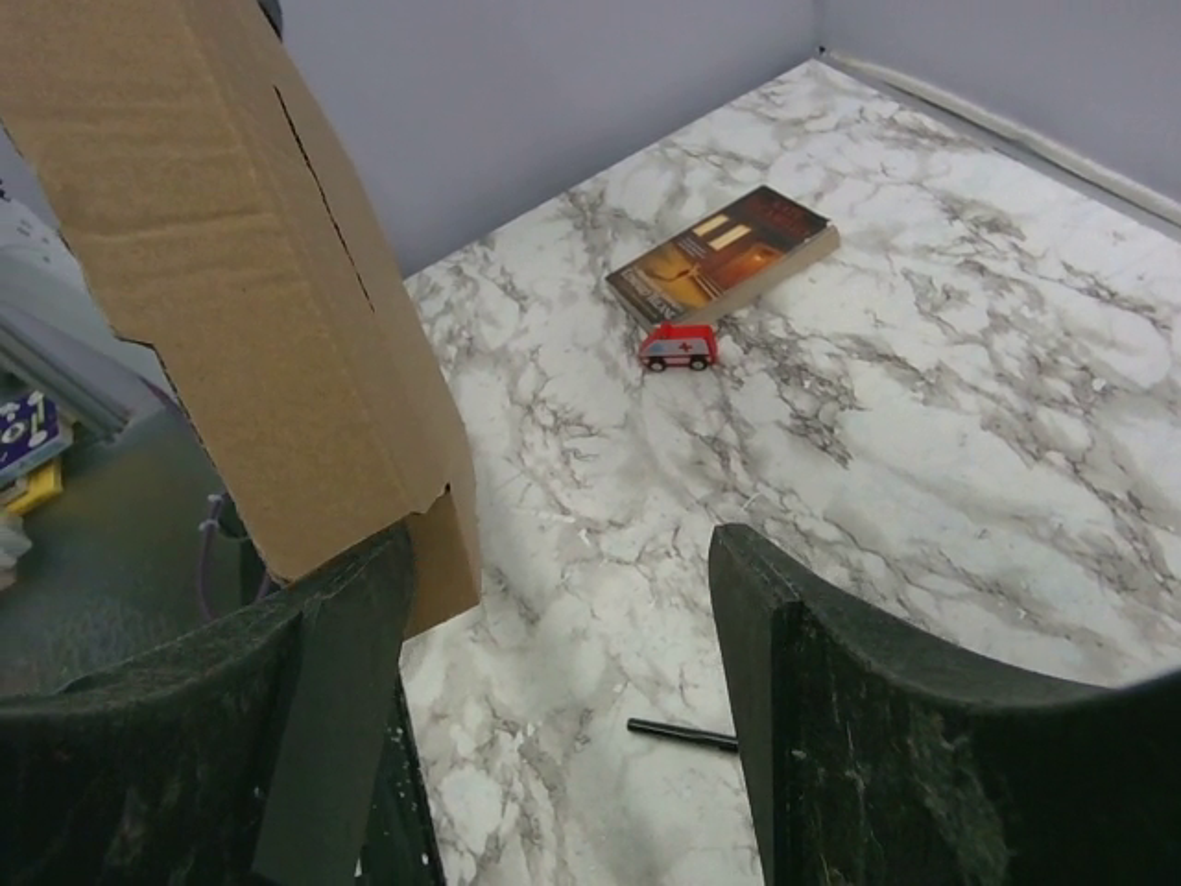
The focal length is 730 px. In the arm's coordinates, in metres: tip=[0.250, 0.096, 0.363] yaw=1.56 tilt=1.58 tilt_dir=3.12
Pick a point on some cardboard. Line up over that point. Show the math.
Cardboard: at (181, 148)
Where the gripper would land: (770, 861)
Gap right in the image ≈ -0.037 m
Gap up in the image ≈ 0.032 m
Image right, in the arm's axes = (cos(yaw), sin(yaw)) = (cos(1.56), sin(1.56)) = (0.011, 1.000)
Image up, in the arm's axes = (-sin(yaw), cos(yaw)) = (-1.000, 0.011)
Move = gap right × image right + gap up × image up = -0.037 × (0.011, 1.000) + 0.032 × (-1.000, 0.011) = (-0.032, -0.037) m
Goal = tip + move = (0.250, 0.096) + (-0.032, -0.037) = (0.218, 0.059) m
Length of the move = √((-0.032)² + (-0.037)²) = 0.049 m
Already lined up (within 0.02 m)? 0.049 ≥ 0.02, so no
